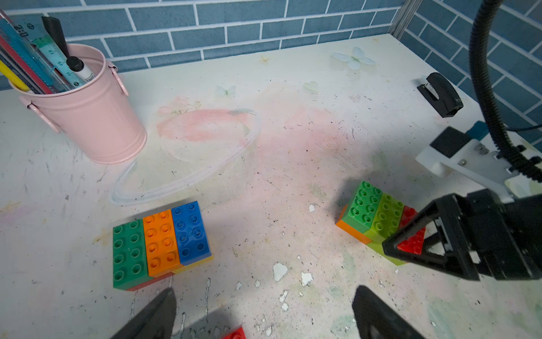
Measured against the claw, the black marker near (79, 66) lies left.
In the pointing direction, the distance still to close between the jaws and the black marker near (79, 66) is 0.171 m.
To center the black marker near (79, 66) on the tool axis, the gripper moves 0.198 m left and 0.099 m up.
